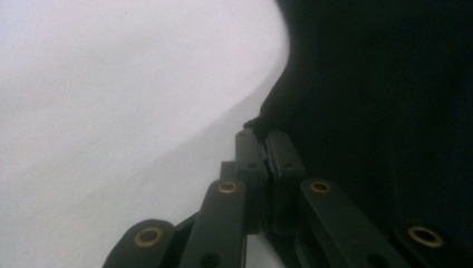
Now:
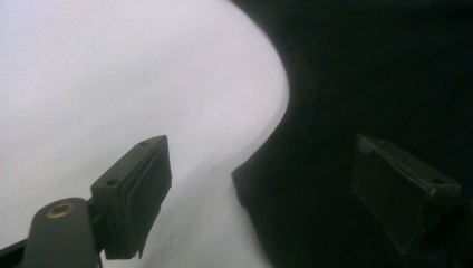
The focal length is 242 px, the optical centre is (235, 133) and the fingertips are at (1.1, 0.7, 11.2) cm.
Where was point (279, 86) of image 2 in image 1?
[275, 39]
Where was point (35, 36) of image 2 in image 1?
out of view
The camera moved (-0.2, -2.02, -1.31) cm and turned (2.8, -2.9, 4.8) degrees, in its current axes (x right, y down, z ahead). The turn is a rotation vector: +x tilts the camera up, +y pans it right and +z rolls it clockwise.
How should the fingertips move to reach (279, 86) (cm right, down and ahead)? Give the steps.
In image 1: (275, 39)
Lens distortion: small
With the camera's turn undone = (275, 39) rotated by (-2.8, 2.9, -4.8) degrees = (279, 48)
Disparity in y = 48 - 86 = -38 px
Pixels from centre = 48 - 133 = -85 px
Depth = (focal length * move down - pixels from centre * move ahead) / disparity = (242 * (-2.02) - (-85) * (-1.31)) / (-38) = (-488.84 - 111.35) / (-38) = -600.19 / (-38) = 15.8 cm
Right of the camera = (x - centre x) * depth / focal length = (279 - 235) * 15.8 / 242 = 2.9 cm
Down from the camera = (y - centre y) * depth / focal length = (86 - 133) * 15.8 / 242 = -3.1 cm
From the fingertips = (right, down, depth) - fingertips = (2.9, -3.1, 15.8) - (1.1, 0.7, 11.2) = (1.8, -3.8, 4.6) cm
Between the fingers? no
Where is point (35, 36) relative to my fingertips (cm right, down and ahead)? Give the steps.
In image 1: out of view, so can't triangulate
Depth by eye ~ 15.5 cm
Right of the camera ~ -13.0 cm
Down from the camera ~ -6.3 cm
From the fingertips = (right, down, depth) - fingertips = (-13.0, -6.3, 15.5) - (1.1, 0.7, 11.2) = (-14.1, -7.0, 4.3) cm
Between the fingers? no
